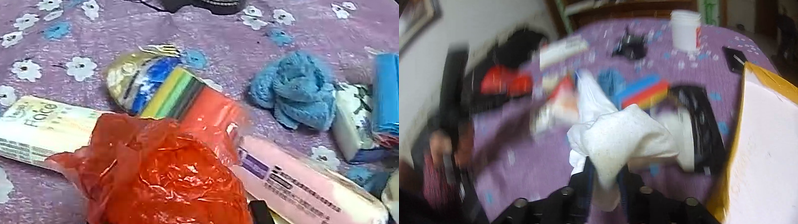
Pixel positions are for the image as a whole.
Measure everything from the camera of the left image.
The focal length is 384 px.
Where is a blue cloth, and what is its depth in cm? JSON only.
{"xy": [298, 90], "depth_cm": 22.4}
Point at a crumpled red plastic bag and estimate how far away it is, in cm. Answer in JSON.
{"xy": [180, 196], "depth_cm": 9.8}
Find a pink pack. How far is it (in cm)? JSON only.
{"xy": [310, 202], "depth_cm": 15.3}
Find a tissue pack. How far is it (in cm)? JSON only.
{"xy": [40, 131], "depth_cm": 20.0}
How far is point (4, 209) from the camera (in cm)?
18.5
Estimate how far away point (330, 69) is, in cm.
29.4
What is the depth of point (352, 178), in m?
0.22
